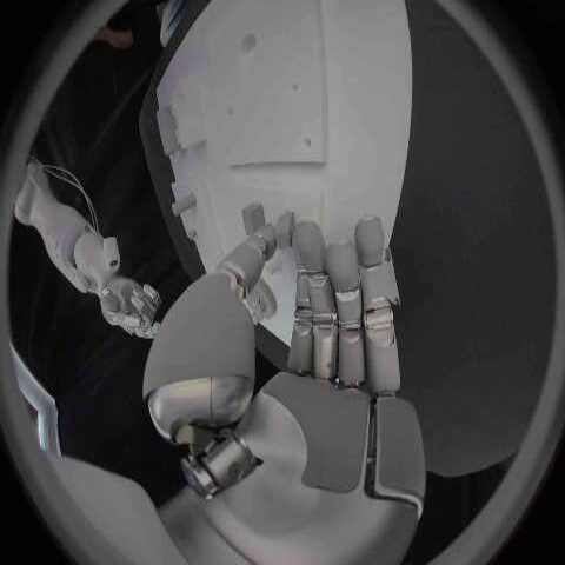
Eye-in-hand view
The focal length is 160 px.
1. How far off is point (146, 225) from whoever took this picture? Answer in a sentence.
It's about 88.0 cm away.
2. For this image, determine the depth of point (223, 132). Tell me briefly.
About 13.1 cm.
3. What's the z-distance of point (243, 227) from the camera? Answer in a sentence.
That's 18.9 cm.
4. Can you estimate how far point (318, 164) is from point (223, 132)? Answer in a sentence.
I'd say 10.6 cm.
